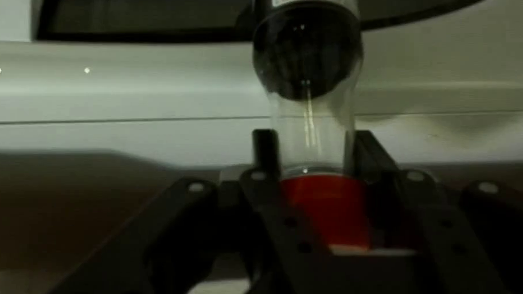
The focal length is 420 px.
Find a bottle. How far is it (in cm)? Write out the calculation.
Position in the image: (308, 47)
Opposite edges: (258, 77), (357, 74)
Span in pixels = sqrt((357 - 258)**2 + (77 - 74)**2) = 99 px
Actual span ~ 3.9 cm
Distance from the camera = focal length * actual span / span in pixels = 420 * 3.9 / 99 = 16.5 cm
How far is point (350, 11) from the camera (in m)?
0.167
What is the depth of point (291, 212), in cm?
10.1
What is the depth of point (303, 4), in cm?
16.5
